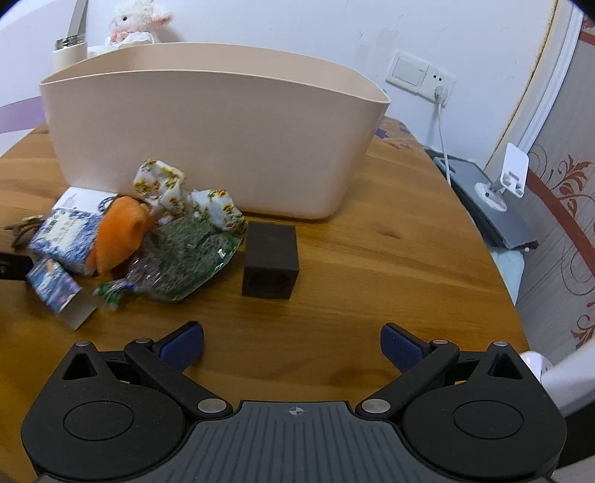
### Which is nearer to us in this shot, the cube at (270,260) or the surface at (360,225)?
cube at (270,260)

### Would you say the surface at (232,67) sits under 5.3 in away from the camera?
No.

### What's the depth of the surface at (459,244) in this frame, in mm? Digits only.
282

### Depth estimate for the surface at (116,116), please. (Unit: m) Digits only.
0.139

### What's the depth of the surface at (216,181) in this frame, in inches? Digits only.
7.5

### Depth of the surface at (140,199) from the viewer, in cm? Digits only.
20.3

